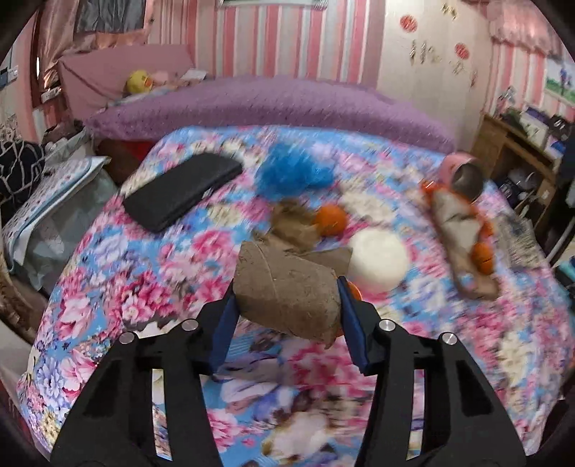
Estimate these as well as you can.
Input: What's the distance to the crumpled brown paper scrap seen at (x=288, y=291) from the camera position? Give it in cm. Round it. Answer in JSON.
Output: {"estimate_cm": 10}
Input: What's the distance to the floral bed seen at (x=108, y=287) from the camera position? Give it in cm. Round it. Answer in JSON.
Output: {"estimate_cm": 14}
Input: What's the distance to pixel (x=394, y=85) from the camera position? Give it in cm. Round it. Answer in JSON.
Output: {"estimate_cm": 175}
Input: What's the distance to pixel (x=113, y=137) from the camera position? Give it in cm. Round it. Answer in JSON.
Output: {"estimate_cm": 84}
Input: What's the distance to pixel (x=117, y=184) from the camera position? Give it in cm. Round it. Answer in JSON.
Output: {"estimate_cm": 105}
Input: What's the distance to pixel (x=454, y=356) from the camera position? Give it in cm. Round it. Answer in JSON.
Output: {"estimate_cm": 5}
